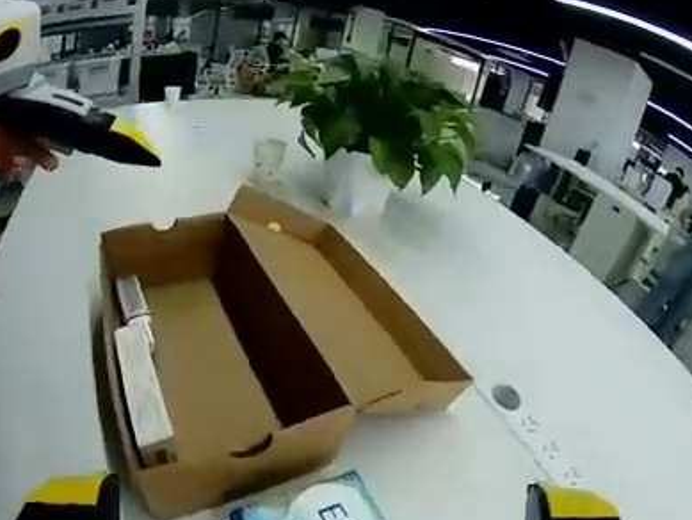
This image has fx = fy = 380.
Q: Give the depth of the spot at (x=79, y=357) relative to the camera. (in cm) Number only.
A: 30.6
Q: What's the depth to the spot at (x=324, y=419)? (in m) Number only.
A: 0.228
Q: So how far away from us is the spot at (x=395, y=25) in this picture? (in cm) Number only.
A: 569.5
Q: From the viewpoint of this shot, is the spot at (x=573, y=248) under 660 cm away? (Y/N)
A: Y
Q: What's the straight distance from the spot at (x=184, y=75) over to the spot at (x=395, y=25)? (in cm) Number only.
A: 491.2
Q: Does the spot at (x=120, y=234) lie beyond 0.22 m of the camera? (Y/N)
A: Y
